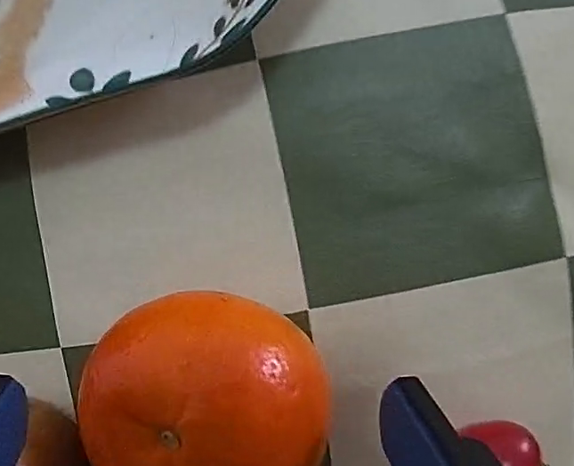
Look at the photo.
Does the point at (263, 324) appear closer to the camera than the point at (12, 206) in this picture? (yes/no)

yes

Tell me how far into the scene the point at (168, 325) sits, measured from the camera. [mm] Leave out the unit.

117

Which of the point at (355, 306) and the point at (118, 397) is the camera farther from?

point at (355, 306)

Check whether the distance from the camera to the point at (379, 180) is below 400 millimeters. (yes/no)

yes

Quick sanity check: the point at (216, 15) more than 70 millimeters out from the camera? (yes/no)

yes

